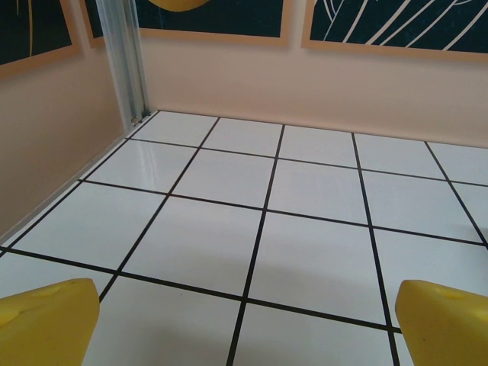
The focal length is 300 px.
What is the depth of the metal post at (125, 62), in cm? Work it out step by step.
Actual span ≈ 5.0 cm
Endpoints: (110, 65), (142, 59)
Span in pixels = √((142 − 110)² + (65 − 59)²) = 33 px
Depth = focal length × actual span ÷ span in pixels = 300 × 5.0 ÷ 33 = 45.5 cm
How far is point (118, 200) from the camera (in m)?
0.299
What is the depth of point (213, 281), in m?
0.226
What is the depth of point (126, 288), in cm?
21.9
